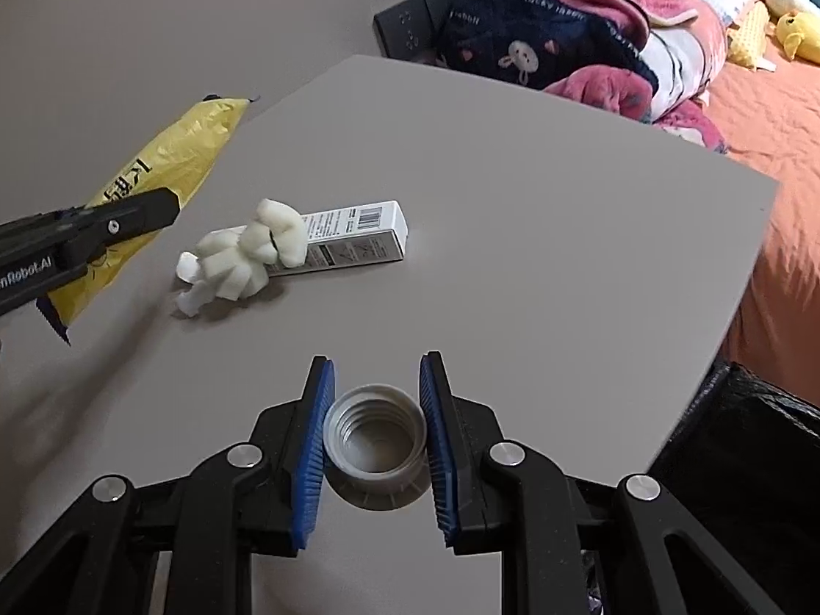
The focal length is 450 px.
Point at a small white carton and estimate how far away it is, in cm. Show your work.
Position in the image: (357, 234)
Edge pixels: (333, 209), (341, 268)
Size in pixels = √((341 - 333)² + (268 - 209)²) = 60 px
True size ≈ 3.7 cm
Distance from the camera = focal length · true size / size in pixels = 450 · 3.7 / 60 = 27.8 cm
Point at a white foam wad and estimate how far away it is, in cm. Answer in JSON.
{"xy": [243, 256], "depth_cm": 26.3}
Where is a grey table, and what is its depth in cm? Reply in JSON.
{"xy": [522, 241], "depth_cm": 25.7}
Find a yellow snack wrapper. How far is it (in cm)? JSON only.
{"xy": [170, 160], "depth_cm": 18.7}
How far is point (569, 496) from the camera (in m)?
0.062
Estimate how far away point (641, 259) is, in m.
0.222
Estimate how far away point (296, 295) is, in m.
0.283
